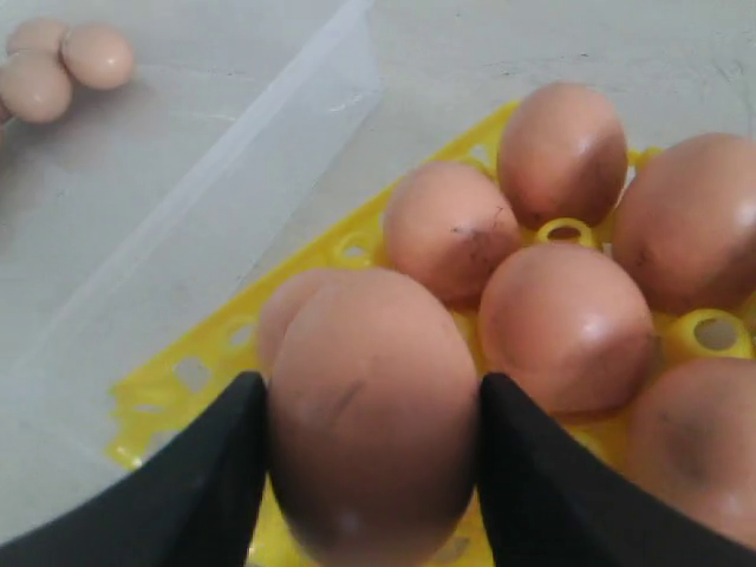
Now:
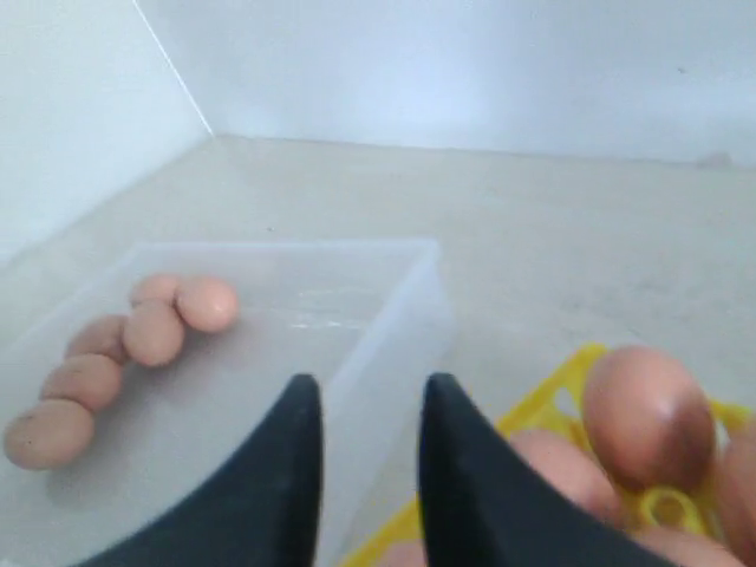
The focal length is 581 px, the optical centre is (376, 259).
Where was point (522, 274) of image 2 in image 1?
[451, 41]
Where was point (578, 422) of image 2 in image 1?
[490, 166]
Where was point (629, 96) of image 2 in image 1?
out of view
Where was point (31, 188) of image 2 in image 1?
out of view
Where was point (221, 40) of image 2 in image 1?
out of view
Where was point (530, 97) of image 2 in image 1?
out of view
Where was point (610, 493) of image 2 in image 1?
[512, 226]
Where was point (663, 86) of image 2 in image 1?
out of view
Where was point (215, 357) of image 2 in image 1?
[109, 118]
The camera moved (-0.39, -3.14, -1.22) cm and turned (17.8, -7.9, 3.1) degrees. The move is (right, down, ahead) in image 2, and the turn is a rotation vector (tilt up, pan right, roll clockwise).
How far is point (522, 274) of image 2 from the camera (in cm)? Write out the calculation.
Match in image 1: (451, 41)
Lens distortion: small
With the camera's turn undone = (451, 41) rotated by (-17.8, 7.9, -3.1) degrees = (521, 223)
Disparity in y = 223 − 274 = -51 px
Pixels from centre = 223 − 259 = -36 px
Depth = (focal length × move down − pixels from centre × move ahead) / disparity = (581 × (-3.14) − (-36) × (-1.22)) / (-51) = (-1824.34 − 43.92) / (-51) = -1868.26 / (-51) = 36.6 cm
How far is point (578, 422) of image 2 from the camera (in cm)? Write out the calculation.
Match in image 1: (490, 166)
Lens distortion: small
With the camera's turn undone = (490, 166) rotated by (-17.8, 7.9, -3.1) degrees = (576, 340)
Disparity in y = 340 − 422 = -82 px
Pixels from centre = 340 − 259 = 81 px
Depth = (focal length × move down − pixels from centre × move ahead) / disparity = (581 × (-3.14) − 81 × (-1.22)) / (-82) = (-1824.34 − (-98.82)) / (-82) = -1725.52 / (-82) = 21.0 cm
